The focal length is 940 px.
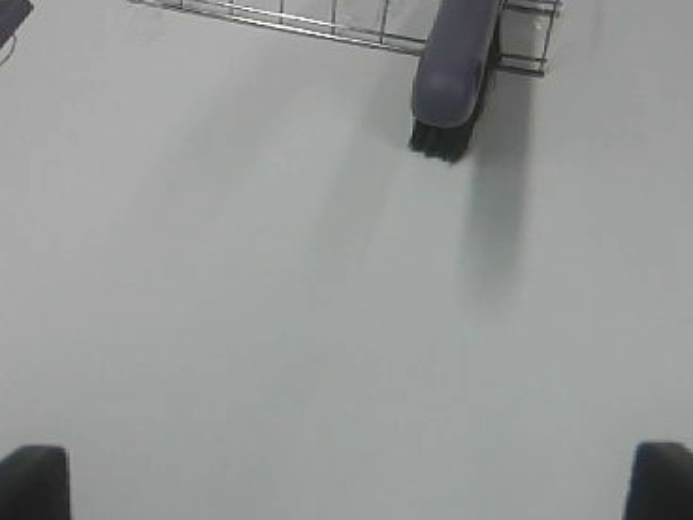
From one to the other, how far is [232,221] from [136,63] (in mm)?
162

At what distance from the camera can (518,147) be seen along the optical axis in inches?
22.85

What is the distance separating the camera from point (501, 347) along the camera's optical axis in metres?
0.468

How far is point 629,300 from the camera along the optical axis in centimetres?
49.5

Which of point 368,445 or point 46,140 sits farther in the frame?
point 46,140

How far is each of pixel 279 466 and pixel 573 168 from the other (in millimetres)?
271

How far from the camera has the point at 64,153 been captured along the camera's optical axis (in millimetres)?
548

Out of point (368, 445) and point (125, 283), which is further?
point (125, 283)

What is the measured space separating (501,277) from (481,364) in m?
0.062

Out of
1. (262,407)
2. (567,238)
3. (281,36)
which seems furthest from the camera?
(281,36)

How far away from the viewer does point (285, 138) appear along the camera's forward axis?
571mm

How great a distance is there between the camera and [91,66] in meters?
0.608

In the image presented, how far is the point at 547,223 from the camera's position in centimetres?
53.3

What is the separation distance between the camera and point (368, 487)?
0.408m

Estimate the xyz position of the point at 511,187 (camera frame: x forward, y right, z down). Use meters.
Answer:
(0.553, 0.097, -0.043)

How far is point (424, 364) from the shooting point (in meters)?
0.457

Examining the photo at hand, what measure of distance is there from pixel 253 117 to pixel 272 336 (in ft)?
0.577

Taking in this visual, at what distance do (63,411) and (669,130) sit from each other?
405 mm

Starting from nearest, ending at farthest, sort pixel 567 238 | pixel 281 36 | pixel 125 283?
pixel 125 283 → pixel 567 238 → pixel 281 36

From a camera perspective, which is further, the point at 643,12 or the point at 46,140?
the point at 643,12

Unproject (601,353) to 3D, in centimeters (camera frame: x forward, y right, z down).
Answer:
(46.9, 12.7, 4.6)

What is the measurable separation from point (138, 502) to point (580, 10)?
0.489 metres

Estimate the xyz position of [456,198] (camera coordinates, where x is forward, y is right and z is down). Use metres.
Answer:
(0.543, 0.064, -0.035)
